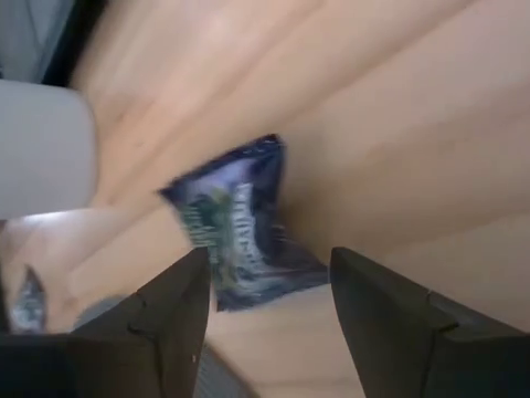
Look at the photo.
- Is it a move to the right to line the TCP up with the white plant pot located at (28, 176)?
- no
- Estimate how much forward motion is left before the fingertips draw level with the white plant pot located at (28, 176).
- 4.7 in
